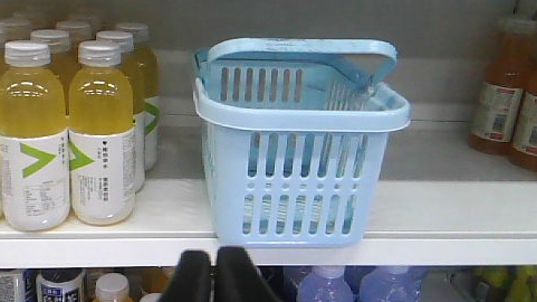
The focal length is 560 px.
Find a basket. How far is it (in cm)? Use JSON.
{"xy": [291, 159], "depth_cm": 51.6}
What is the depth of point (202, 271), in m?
0.103
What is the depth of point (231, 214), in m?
0.539
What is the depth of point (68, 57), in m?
0.572
